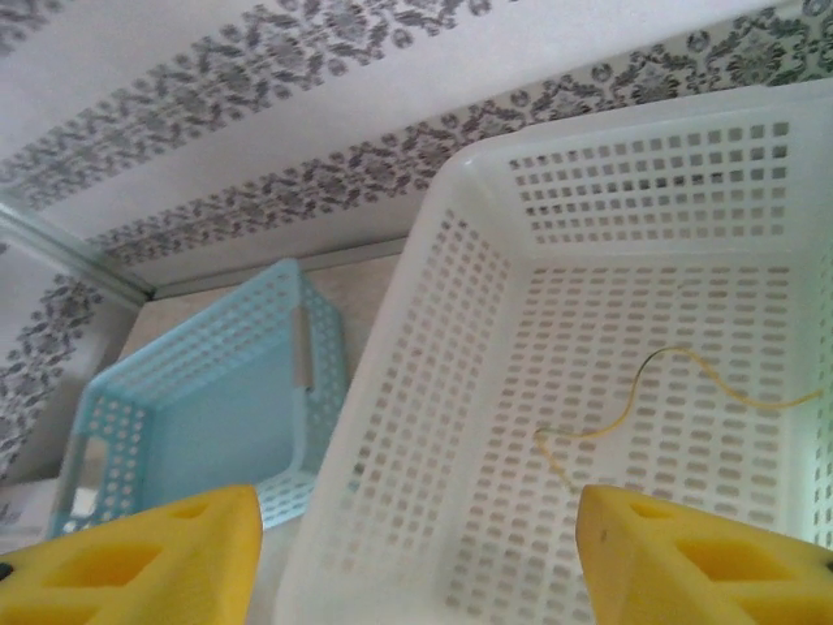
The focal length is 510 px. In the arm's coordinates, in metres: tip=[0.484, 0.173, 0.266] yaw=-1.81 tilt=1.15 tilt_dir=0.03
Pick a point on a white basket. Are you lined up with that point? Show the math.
White basket: pixel (577, 246)
Going straight down, the gripper lands at: (657, 618)
Gap right in the picture ≈ 0.010 m, after correcting for the viewing angle (in raw pixels, the point is left of the landing spot)
Gap up in the picture ≈ 0.246 m
Picture right, in the arm's axes = (cos(yaw), sin(yaw)) = (cos(-1.81), sin(-1.81)) = (-0.237, -0.972)
Picture up, in the arm's axes = (-sin(yaw), cos(yaw)) = (0.972, -0.237)
Move = gap right * picture right + gap up * picture up = 0.010 * (-0.237, -0.972) + 0.246 * (0.972, -0.237) = (0.237, -0.068) m
New position = tip + move = (0.484, 0.173) + (0.237, -0.068) = (0.721, 0.105) m
Distance to move = sqrt(0.237^2 + (-0.068)^2) = 0.247 m
Lined up (within 0.02 m)? 0.247 >= 0.02, so no
